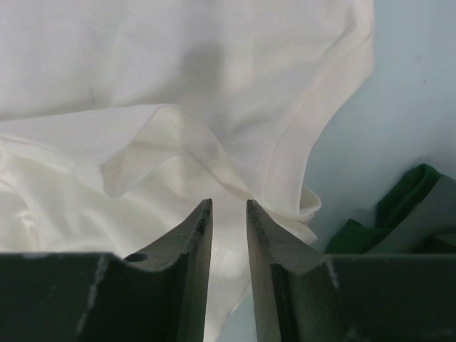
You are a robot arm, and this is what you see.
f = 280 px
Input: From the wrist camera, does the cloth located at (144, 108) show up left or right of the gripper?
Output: left
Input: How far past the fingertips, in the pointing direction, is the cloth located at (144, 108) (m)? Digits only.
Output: 0.056
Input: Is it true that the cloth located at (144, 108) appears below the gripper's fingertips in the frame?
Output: no
